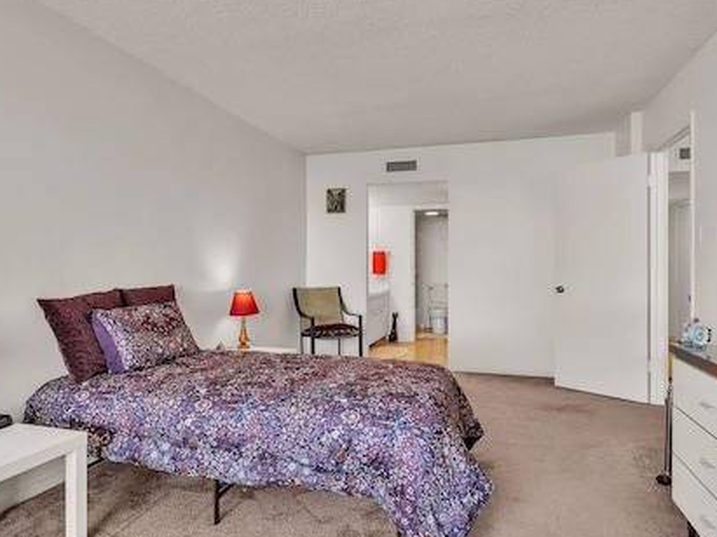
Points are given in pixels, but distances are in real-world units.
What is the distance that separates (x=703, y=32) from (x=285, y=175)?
3.89m

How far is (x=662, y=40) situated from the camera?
9.61ft

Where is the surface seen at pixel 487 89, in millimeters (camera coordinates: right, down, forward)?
(1004, -1390, 3756)

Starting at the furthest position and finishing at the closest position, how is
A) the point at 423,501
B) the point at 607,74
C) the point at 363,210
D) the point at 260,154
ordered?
the point at 363,210, the point at 260,154, the point at 607,74, the point at 423,501

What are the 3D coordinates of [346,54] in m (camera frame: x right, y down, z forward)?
(-0.08, -1.39, 3.15)

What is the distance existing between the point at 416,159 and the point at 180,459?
13.9 feet

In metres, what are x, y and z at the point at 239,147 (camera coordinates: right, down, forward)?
(-1.09, -1.13, 4.53)

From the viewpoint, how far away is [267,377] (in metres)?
2.55

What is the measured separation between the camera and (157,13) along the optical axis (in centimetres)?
265

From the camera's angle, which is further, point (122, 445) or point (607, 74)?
point (607, 74)

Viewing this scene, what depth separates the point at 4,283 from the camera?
2443mm

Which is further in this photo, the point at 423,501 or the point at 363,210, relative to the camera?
the point at 363,210

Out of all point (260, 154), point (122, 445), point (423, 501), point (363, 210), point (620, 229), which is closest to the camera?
point (423, 501)

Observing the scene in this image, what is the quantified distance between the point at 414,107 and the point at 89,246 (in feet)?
8.99

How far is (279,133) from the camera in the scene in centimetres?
501

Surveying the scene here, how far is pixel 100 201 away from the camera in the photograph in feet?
9.88

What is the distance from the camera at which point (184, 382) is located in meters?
2.45

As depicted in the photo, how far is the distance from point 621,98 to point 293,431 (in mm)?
3682

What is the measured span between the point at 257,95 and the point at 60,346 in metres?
2.37

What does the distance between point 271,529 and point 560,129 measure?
4.37m

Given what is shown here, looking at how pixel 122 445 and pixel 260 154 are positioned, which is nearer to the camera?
pixel 122 445

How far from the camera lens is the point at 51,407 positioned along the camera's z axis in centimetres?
245

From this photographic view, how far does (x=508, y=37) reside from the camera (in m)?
2.90
